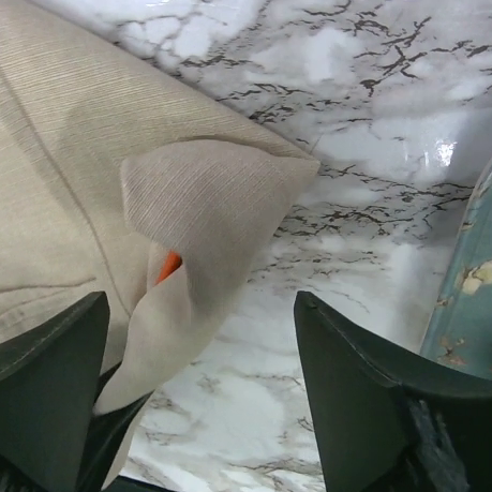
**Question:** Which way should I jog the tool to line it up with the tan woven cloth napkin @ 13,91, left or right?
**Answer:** left

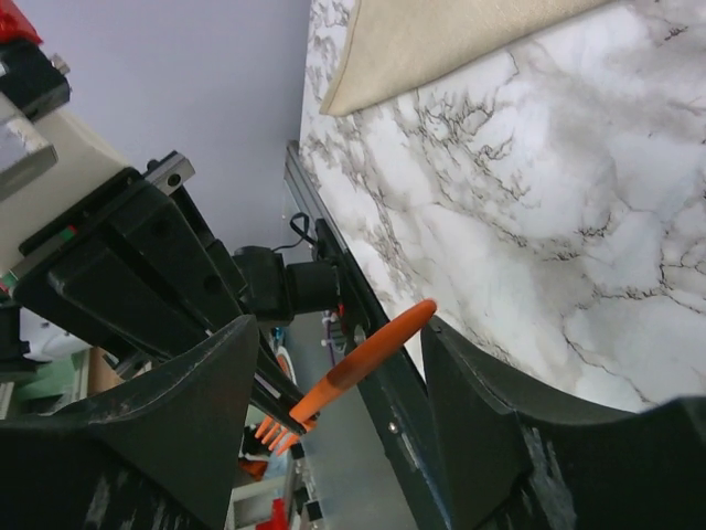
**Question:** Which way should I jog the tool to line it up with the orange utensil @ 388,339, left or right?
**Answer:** right

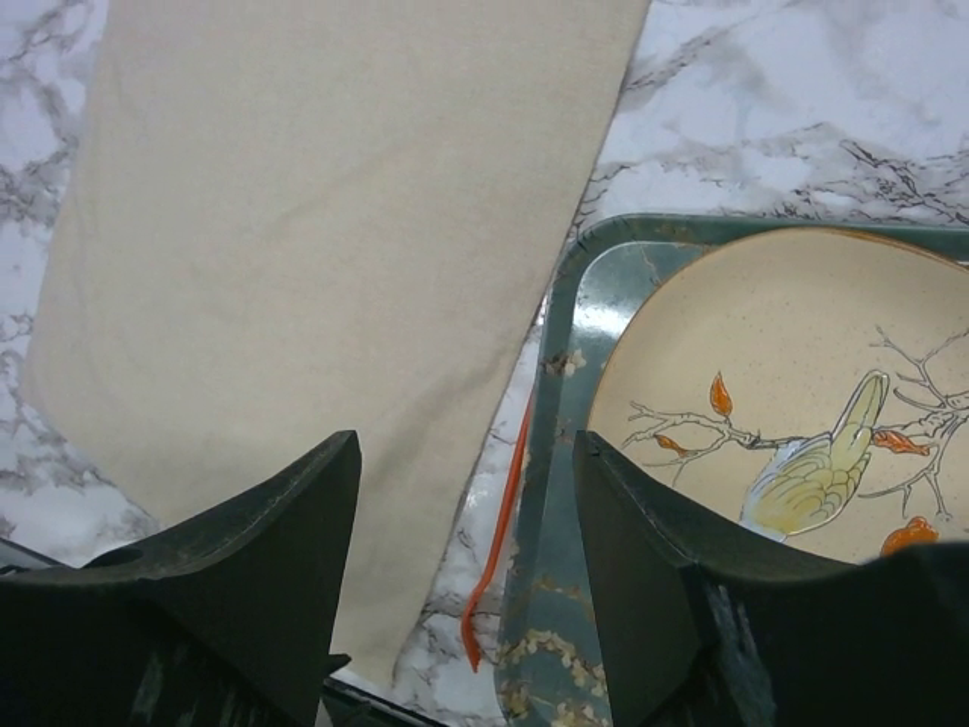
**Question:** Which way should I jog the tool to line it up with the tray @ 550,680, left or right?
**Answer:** right

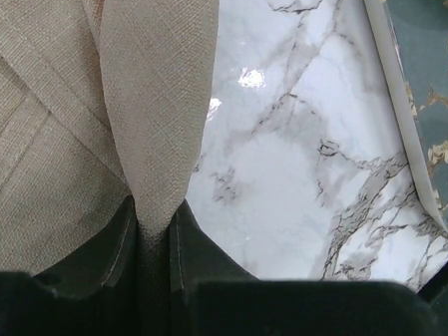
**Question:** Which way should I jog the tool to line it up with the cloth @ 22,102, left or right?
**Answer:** left

